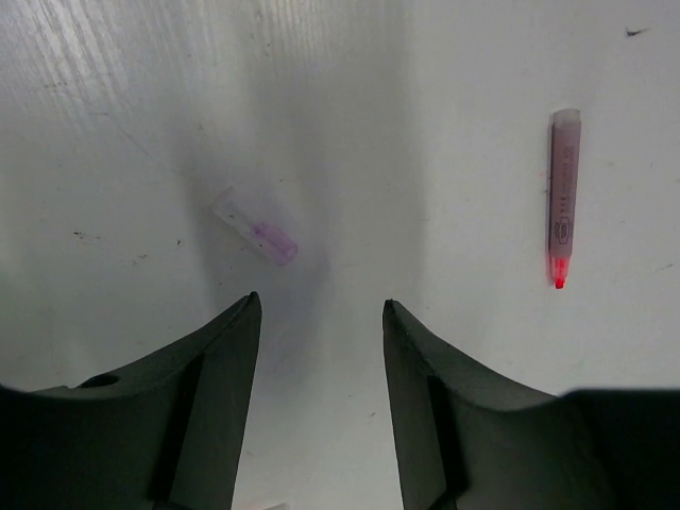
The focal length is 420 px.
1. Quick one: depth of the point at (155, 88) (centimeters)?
Approx. 14.4 cm
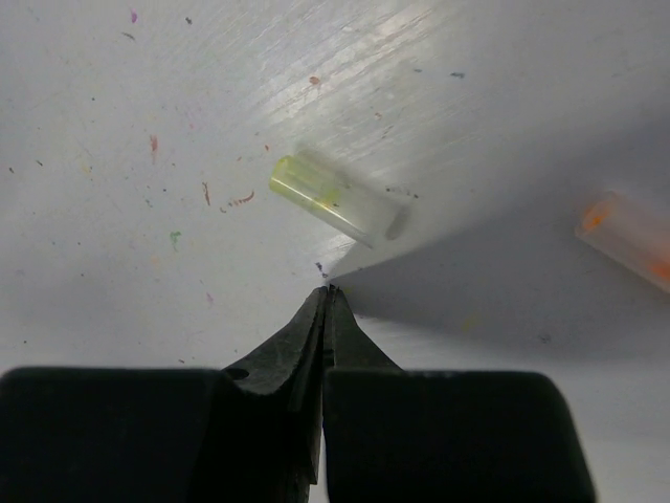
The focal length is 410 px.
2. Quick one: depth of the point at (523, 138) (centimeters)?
Approx. 10.1 cm
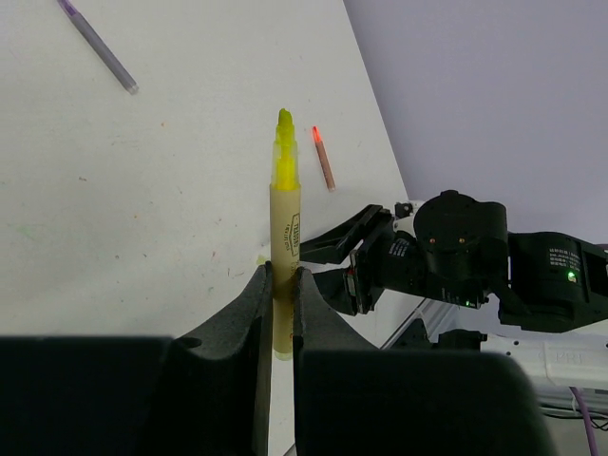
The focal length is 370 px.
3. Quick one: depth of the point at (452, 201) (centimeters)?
Approx. 30.8 cm
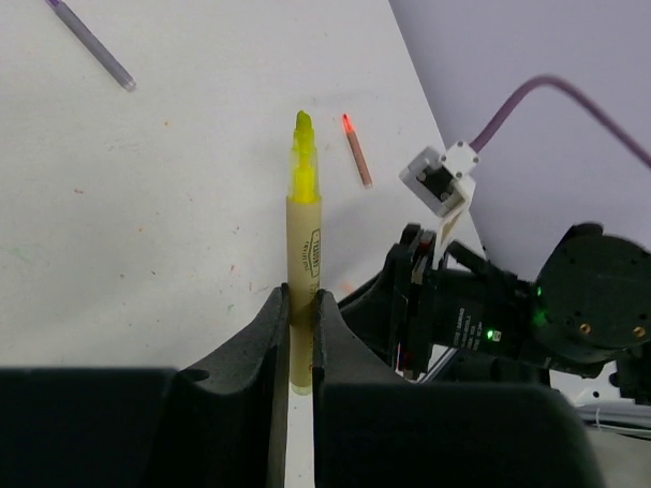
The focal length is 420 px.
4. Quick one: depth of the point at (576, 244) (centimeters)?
Approx. 22.5 cm
